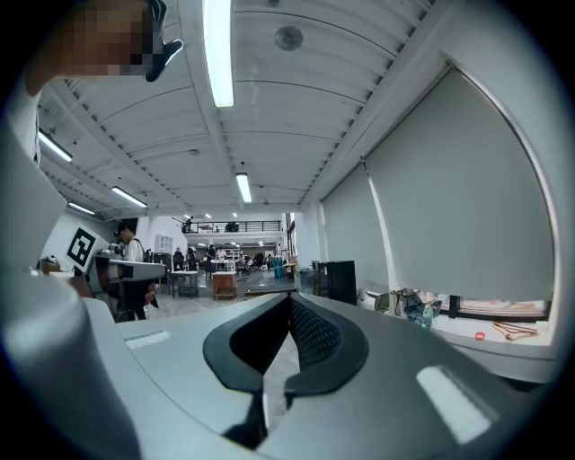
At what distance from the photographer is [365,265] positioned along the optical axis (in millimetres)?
2009

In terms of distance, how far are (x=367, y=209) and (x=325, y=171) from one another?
1.17 m

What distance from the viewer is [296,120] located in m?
1.57

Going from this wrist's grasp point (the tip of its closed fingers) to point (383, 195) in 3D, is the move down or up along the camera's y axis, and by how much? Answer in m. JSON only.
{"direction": "up", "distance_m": 0.495}

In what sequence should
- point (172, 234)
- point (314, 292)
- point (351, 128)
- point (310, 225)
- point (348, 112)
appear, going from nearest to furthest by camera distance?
point (348, 112) → point (351, 128) → point (314, 292) → point (310, 225) → point (172, 234)

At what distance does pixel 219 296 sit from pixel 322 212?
3762mm

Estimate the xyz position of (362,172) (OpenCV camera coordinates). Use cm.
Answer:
(120.4, -90.8, 195.4)

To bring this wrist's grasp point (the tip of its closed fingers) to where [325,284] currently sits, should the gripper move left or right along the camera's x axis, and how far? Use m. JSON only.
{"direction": "right", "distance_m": 0.508}

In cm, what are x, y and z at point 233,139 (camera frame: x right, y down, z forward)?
(-84.6, -133.9, 175.6)

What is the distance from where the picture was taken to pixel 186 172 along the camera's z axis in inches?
89.95

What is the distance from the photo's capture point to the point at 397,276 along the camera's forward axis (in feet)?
4.56

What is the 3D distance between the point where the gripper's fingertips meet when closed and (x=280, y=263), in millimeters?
5551

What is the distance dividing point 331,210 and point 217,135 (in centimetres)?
268.7

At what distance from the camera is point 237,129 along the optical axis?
63.04 inches

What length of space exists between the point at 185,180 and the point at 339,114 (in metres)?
3.21

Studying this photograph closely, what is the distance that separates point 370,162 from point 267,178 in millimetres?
2096

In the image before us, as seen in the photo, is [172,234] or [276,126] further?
[172,234]

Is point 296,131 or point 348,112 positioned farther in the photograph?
point 296,131

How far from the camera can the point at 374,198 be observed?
1.78 meters

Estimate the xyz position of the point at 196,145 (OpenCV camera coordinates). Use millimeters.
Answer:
(-1479, -1307, 1714)

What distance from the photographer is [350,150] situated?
1.82m

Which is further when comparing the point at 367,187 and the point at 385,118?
the point at 367,187

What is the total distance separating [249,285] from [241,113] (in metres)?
4.65

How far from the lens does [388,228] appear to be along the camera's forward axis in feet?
5.10

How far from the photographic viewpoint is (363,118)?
4.402ft

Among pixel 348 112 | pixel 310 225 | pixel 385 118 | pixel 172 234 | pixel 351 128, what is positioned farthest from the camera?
pixel 172 234

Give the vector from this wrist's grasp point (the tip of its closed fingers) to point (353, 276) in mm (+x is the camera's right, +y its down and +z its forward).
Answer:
(886, 610, 1566)
